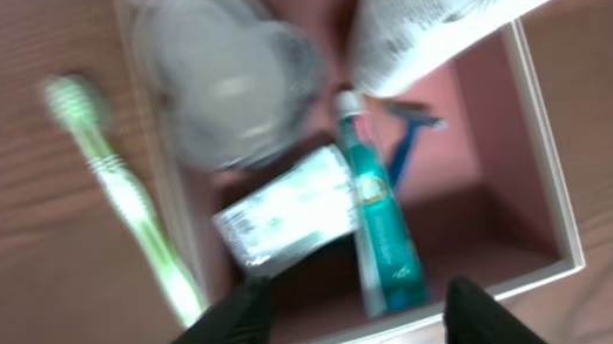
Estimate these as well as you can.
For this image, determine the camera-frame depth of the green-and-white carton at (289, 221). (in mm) 246 mm
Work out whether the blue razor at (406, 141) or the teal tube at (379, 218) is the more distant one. The blue razor
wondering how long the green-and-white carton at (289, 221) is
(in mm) 88 mm
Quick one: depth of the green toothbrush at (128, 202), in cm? 25.6 cm
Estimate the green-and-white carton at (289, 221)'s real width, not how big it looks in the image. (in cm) 5.3 cm
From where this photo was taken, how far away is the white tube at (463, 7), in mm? 122 mm
